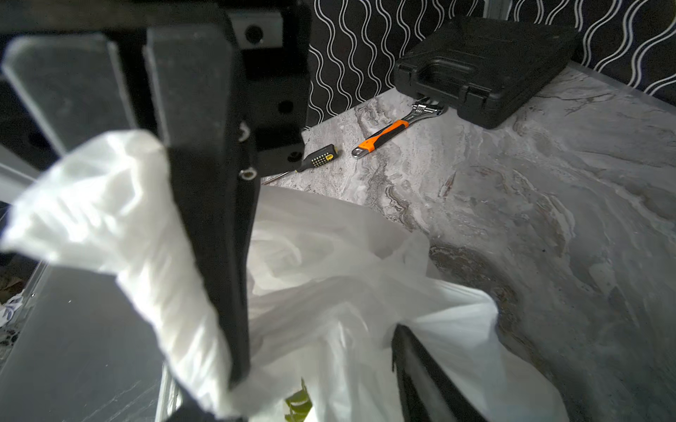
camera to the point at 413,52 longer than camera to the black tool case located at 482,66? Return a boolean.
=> True
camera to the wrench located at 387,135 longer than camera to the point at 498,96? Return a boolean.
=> True
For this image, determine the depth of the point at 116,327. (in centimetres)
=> 42.7 cm
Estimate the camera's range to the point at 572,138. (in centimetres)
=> 34.5 cm
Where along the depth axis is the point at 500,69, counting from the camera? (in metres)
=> 0.379 m
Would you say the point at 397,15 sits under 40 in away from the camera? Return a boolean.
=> True
